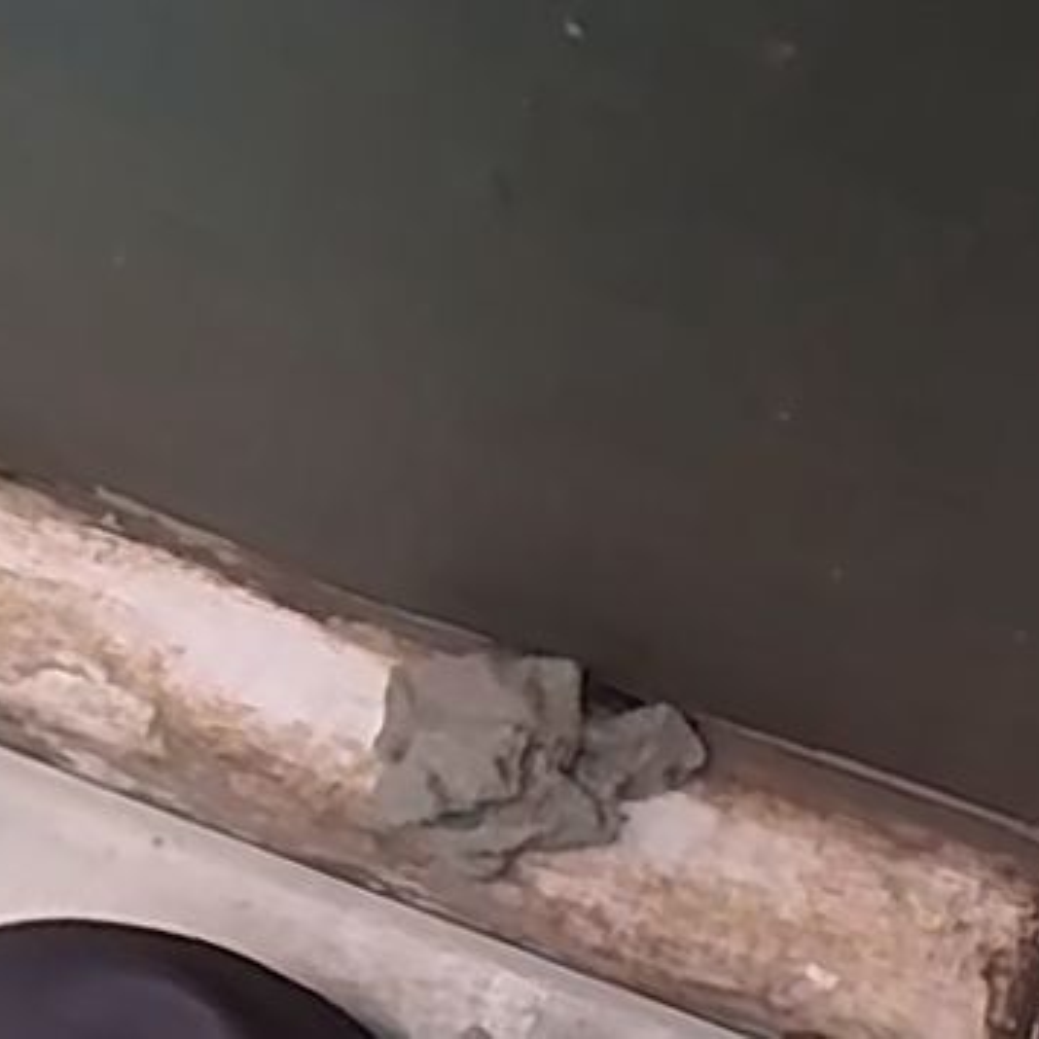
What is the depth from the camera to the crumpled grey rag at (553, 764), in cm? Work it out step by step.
Edges: (375, 756), (706, 756)
Physical size across the view: about 8.7 cm
Apparent size = 706 - 375 = 331 px
Focal length: about 1700 px
Depth = focal length * physical size / apparent size = 1700 * 8.7 / 331 = 44.7 cm
